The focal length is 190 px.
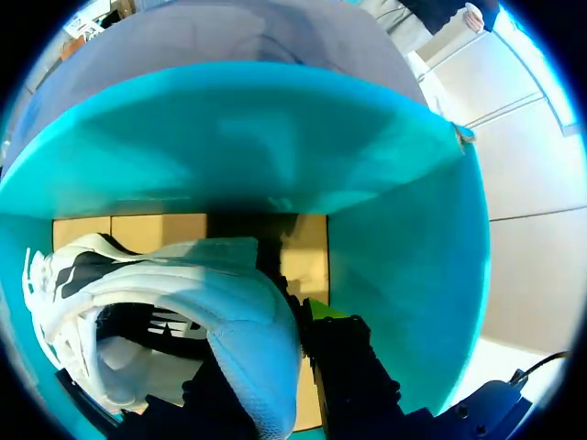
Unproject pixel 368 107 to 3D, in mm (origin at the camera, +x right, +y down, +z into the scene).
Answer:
(17, -27, 36)

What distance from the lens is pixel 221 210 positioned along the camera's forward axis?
140 mm

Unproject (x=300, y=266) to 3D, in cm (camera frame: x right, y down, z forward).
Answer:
(0.7, 3.6, 16.3)

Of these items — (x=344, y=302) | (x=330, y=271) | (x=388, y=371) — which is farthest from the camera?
(x=330, y=271)

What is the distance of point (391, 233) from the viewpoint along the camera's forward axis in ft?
0.286

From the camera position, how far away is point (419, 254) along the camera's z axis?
0.067 m

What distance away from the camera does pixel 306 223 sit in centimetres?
16.7

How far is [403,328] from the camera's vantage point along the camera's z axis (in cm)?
7.2

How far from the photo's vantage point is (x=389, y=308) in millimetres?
85

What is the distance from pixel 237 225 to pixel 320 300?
98 mm

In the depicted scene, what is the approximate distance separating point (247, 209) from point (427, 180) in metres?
0.116

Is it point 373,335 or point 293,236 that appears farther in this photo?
point 293,236

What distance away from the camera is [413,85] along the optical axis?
0.240 m

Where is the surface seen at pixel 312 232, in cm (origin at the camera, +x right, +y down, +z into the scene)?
(1.7, 0.7, 16.8)

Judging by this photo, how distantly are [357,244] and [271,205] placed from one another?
0.204 feet

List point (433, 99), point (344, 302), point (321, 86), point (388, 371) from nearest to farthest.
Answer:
point (321, 86)
point (388, 371)
point (344, 302)
point (433, 99)

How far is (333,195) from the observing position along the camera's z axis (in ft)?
0.354

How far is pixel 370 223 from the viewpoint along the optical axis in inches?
4.18

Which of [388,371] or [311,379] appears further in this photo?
[311,379]

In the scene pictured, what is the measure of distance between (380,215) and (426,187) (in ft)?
0.118

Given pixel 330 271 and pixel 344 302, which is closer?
pixel 344 302

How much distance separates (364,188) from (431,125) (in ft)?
0.177
